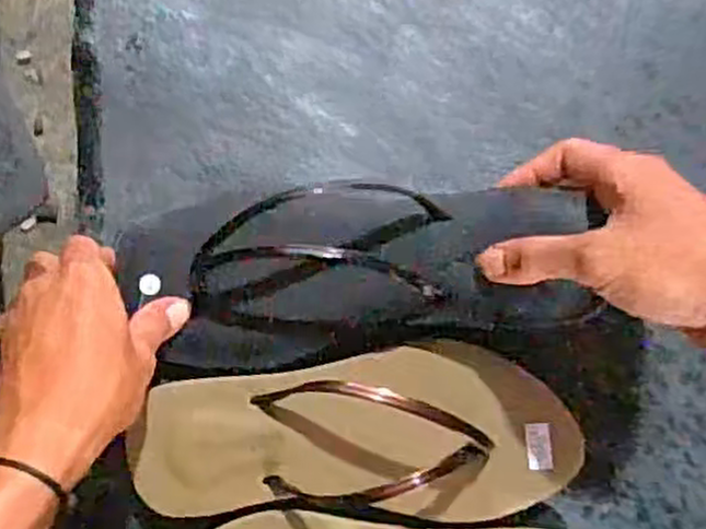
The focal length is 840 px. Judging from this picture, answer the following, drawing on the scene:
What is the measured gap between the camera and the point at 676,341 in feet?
1.61

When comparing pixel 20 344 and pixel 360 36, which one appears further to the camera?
pixel 360 36

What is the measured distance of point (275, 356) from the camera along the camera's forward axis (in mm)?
458

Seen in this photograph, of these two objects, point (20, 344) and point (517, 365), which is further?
point (517, 365)

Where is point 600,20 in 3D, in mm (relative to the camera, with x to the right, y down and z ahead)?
(136, -139, 518)

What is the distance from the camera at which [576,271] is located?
401 mm

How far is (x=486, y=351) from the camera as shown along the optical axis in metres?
0.46

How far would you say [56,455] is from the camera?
322mm

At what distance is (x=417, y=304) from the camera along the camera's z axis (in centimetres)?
46.0

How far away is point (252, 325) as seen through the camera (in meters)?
0.46

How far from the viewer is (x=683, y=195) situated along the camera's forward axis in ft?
1.36

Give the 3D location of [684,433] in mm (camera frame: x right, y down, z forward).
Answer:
(174, 92, 491)

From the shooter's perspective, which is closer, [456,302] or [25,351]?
[25,351]

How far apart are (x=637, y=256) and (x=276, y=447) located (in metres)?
0.20

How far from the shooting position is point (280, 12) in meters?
0.52

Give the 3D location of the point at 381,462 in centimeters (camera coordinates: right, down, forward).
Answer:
(1.2, 10.5, 45.0)

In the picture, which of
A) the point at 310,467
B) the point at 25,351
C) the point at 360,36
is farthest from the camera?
the point at 360,36

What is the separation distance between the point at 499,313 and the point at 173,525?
211 mm

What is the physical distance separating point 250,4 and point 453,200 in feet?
0.60

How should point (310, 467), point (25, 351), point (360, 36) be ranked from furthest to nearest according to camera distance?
point (360, 36)
point (310, 467)
point (25, 351)

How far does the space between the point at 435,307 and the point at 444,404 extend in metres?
0.05

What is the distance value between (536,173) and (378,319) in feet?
0.36

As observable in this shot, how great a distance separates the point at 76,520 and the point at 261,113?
26.0cm
